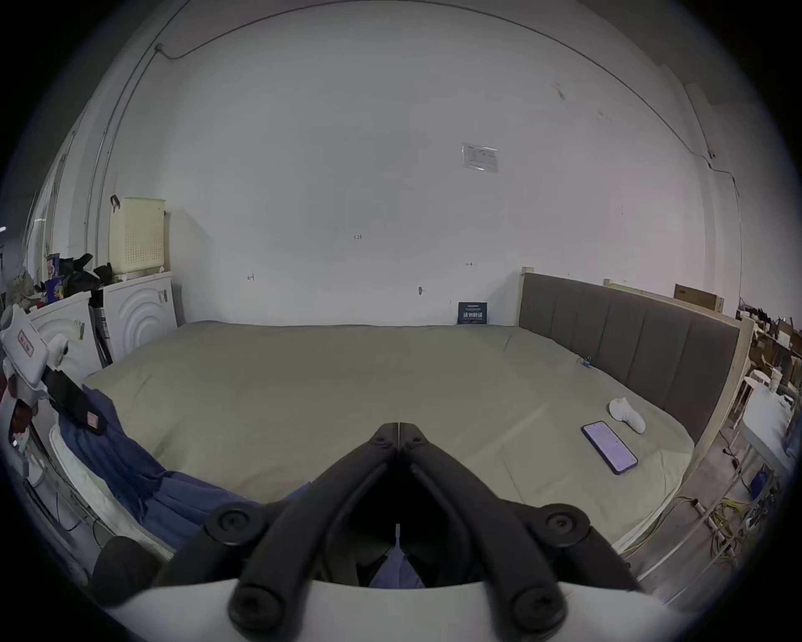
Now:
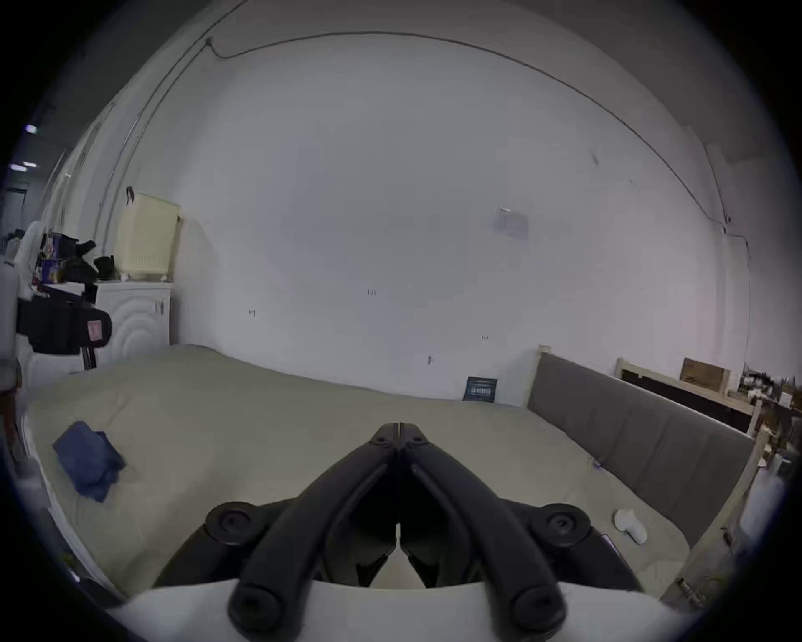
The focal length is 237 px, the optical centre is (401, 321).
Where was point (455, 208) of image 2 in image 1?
[424, 150]
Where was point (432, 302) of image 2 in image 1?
[414, 237]
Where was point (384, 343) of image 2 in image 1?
[376, 281]
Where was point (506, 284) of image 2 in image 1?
[481, 212]
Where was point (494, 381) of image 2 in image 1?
[484, 305]
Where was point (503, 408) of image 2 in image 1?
[496, 329]
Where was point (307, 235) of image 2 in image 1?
[290, 196]
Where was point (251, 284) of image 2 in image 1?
[245, 251]
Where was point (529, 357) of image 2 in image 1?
[515, 279]
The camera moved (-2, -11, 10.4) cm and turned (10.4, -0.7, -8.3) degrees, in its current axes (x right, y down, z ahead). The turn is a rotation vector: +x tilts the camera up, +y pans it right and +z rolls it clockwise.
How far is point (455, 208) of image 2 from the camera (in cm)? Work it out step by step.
Match in image 1: (424, 150)
Lens distortion: too large to triangulate
Depth by eye ≈ 110.6 cm
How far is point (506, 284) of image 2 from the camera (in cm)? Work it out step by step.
Match in image 1: (481, 212)
Lens distortion: too large to triangulate
Depth by eye ≈ 114.5 cm
